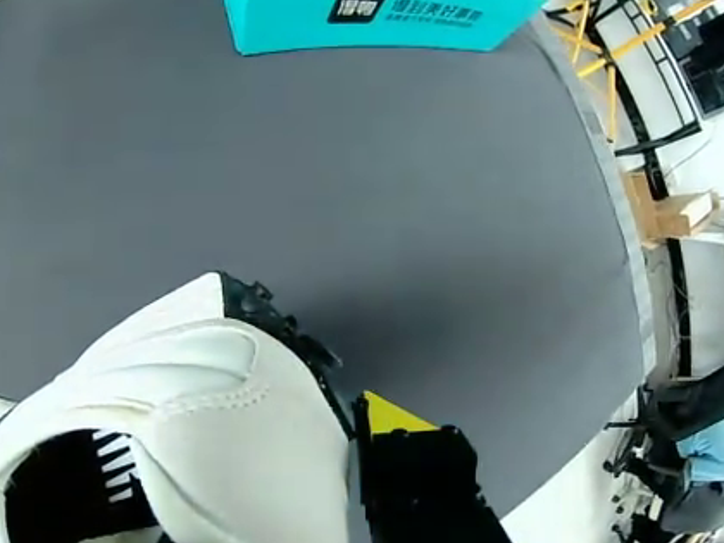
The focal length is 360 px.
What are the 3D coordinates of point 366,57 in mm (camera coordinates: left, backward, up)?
(-10, -404, 271)

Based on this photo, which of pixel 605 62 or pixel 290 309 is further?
pixel 605 62

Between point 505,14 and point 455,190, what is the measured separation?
27.3 centimetres

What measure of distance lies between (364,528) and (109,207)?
441 mm

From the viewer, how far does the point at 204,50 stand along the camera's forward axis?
330 mm

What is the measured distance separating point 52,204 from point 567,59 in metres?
0.919

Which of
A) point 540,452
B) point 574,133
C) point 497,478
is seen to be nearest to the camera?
point 497,478

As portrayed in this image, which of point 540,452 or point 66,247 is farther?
point 540,452

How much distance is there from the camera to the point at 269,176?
13.65 inches

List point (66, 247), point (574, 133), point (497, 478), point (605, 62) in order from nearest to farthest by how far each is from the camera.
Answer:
point (66, 247) → point (497, 478) → point (574, 133) → point (605, 62)

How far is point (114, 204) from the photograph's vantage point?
28.7 cm

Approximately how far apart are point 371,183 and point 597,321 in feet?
1.476

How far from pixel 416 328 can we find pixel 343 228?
13.3 cm

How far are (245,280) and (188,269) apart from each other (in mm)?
56

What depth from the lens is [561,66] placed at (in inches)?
22.61

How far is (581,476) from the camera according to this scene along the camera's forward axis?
5.172 feet

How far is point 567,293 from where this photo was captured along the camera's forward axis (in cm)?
49.0

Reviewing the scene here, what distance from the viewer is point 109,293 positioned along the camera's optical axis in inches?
11.02

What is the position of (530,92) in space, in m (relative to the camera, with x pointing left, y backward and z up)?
(-0.291, -0.514, 0.300)

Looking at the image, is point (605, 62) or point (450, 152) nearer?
point (450, 152)

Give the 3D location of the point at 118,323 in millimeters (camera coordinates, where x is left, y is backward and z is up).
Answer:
(227, -281, -50)

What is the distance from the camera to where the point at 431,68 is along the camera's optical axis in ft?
1.442

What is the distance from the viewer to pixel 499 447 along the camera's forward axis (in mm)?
420
